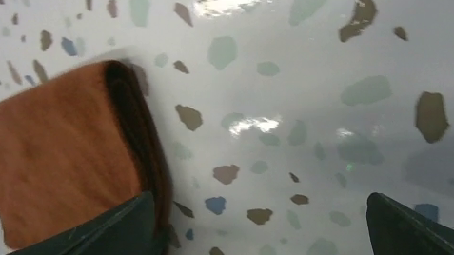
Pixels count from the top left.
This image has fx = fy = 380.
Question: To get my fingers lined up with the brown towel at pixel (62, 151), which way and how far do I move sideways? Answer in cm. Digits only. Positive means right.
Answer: -14.9

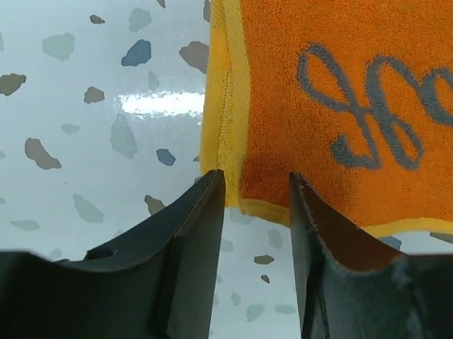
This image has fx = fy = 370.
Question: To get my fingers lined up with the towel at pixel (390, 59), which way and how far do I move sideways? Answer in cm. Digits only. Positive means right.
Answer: 5.6

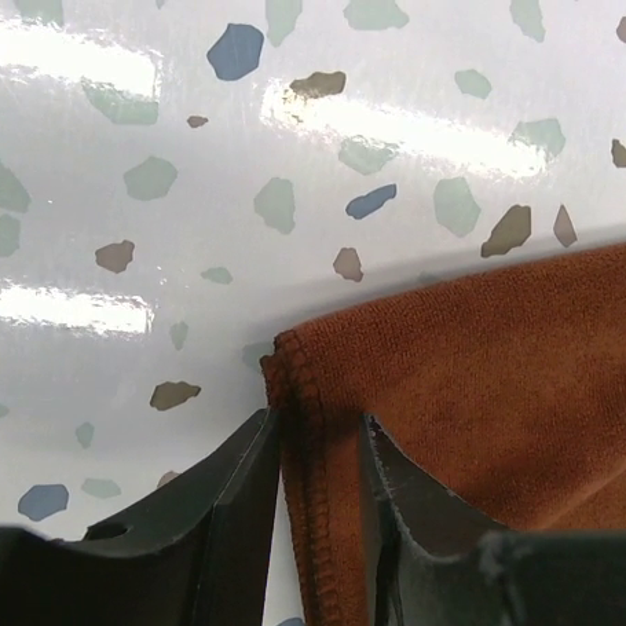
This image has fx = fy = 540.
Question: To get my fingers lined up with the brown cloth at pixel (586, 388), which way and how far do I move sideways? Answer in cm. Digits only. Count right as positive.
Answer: 8.8

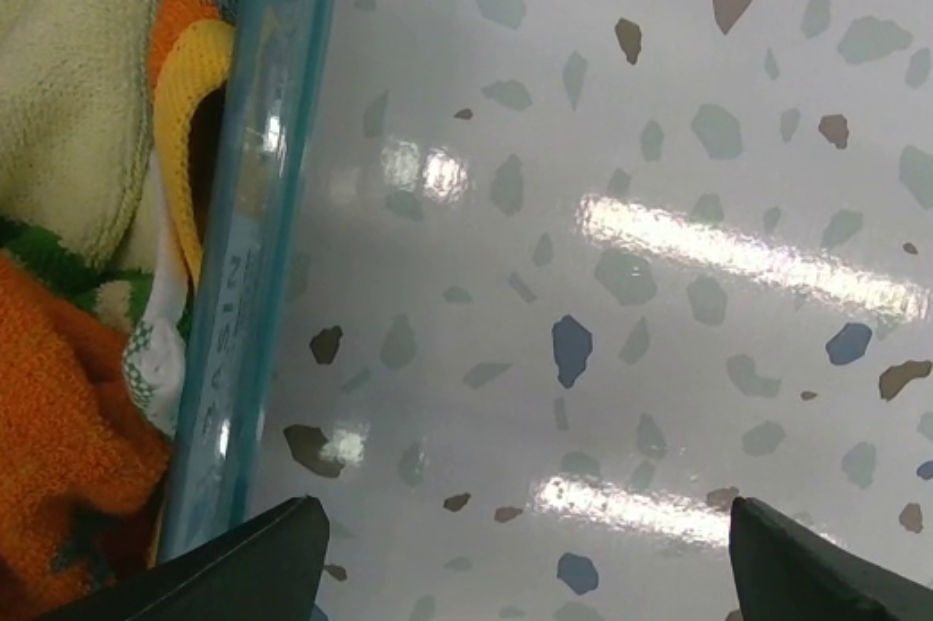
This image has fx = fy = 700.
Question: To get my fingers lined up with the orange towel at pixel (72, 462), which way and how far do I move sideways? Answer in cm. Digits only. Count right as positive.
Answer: -7.7

